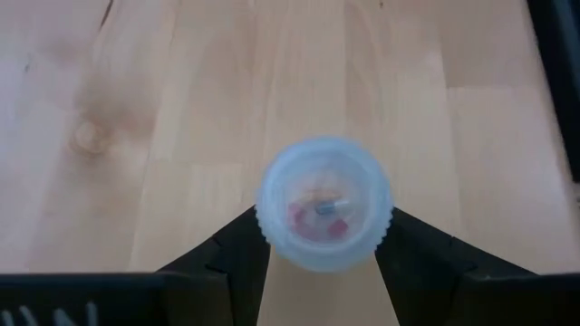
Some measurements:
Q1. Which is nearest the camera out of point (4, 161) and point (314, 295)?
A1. point (314, 295)

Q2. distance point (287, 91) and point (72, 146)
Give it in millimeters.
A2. 112

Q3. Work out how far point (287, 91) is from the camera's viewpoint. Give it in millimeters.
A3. 147

